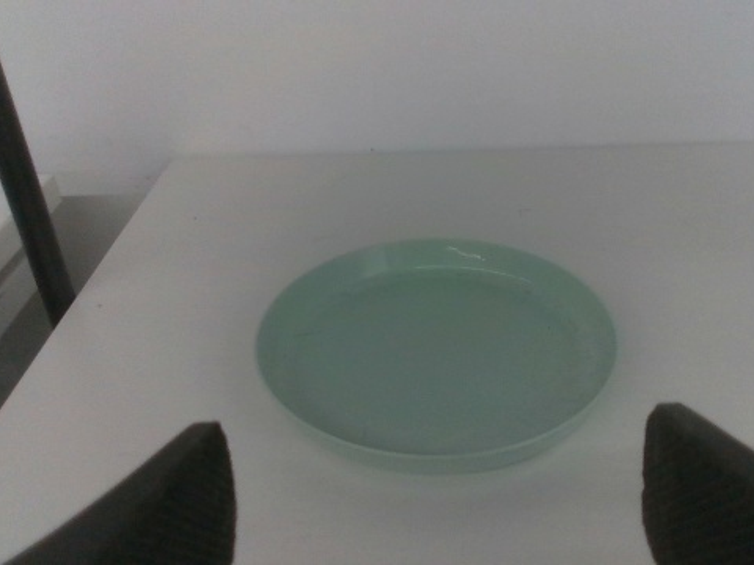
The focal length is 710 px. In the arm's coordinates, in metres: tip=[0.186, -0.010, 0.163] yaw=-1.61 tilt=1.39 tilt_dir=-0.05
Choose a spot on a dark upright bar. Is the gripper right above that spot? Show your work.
Dark upright bar: at (5, 149)
Spot straight below the gripper: below the image
Gap right in the image ≈ -0.226 m
Gap up in the image ≈ 0.284 m
Image right, in the arm's axes = (cos(yaw), sin(yaw)) = (cos(-1.61), sin(-1.61)) = (-0.039, -0.999)
Image up, in the arm's axes = (-sin(yaw), cos(yaw)) = (0.999, -0.039)
Move = gap right × image right + gap up × image up = -0.226 × (-0.039, -0.999) + 0.284 × (0.999, -0.039) = (0.293, 0.215) m
Target = tip + move = (0.186, -0.010) + (0.293, 0.215) = (0.479, 0.205) m
Length of the move = √(0.293² + 0.215²) = 0.363 m
Lined up (within 0.02 m)? 0.363 ≥ 0.02, so no
